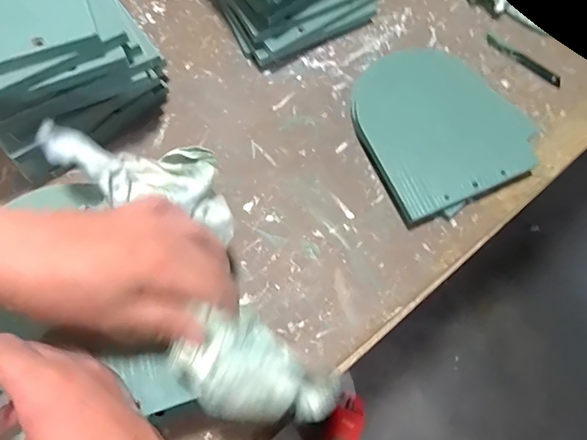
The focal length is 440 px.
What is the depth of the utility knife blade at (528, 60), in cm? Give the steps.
Edges: (486, 36), (560, 83)
Real size ≈ 10.2 cm
Apparent size = √((560 - 486)² + (83 - 36)²) = 88 px
Distance = focal length · real size / apparent size = 440 · 10.2 / 88 = 51.0 cm
